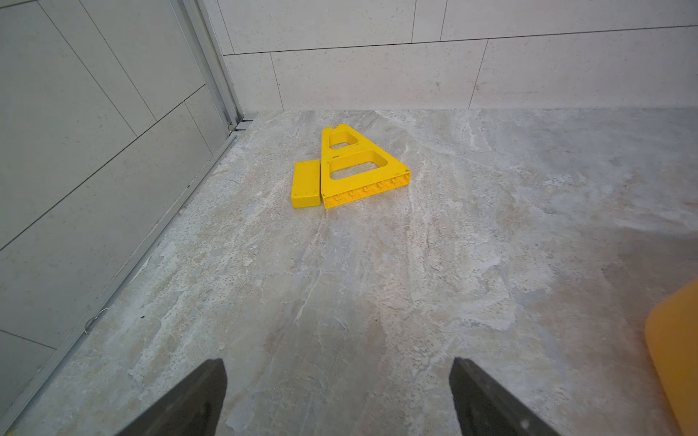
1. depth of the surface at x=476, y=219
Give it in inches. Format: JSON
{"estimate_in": 8.6}
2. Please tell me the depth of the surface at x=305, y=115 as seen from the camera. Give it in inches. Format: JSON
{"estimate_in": 15.3}
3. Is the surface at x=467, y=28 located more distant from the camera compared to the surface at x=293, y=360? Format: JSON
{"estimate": true}
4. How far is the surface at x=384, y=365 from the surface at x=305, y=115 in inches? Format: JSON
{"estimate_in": 13.9}
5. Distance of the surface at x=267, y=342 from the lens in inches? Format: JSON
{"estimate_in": 6.7}
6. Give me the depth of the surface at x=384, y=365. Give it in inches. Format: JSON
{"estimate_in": 6.1}
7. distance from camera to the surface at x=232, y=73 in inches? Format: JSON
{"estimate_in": 15.9}
